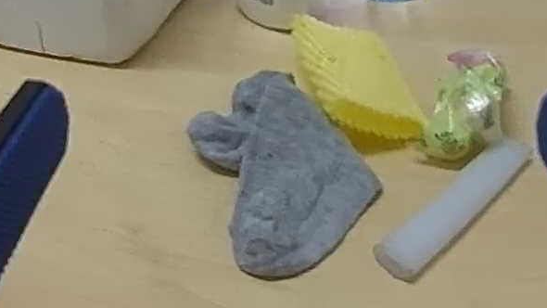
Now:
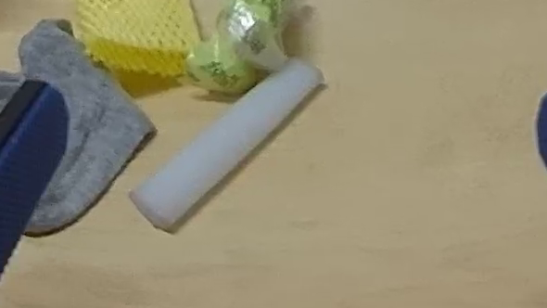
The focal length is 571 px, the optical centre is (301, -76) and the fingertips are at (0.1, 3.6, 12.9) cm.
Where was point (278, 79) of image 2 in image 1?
[496, 152]
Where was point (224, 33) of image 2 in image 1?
[460, 107]
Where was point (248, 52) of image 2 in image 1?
[479, 126]
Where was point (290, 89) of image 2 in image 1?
[508, 162]
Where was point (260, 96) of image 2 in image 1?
[482, 166]
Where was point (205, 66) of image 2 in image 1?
[439, 134]
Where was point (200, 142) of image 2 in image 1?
[436, 204]
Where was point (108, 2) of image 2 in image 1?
[334, 62]
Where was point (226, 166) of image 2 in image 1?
[457, 226]
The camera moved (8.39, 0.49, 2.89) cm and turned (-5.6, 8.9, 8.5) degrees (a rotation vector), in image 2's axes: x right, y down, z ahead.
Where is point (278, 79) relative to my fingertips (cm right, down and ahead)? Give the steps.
Match in image 1: (496, 152)
Lens distortion: too large to triangulate
Depth: about 25.8 cm
Right of the camera: about -1.1 cm
Down from the camera: about 7.2 cm
Offset = (right, down, depth) - fingertips = (-1.1, 7.2, 25.8) - (0.1, 3.6, 12.9) = (-1.2, 3.6, 12.9) cm
Would closing now pinch that exact spot? no
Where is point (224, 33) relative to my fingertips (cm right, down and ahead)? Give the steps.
Match in image 1: (460, 107)
Lens distortion: too large to triangulate
Depth: about 25.8 cm
Right of the camera: about -3.5 cm
Down from the camera: about 5.1 cm
Offset = (right, down, depth) - fingertips = (-3.5, 5.1, 25.8) - (0.1, 3.6, 12.9) = (-3.6, 1.5, 12.9) cm
Would closing now pinch that exact spot? no
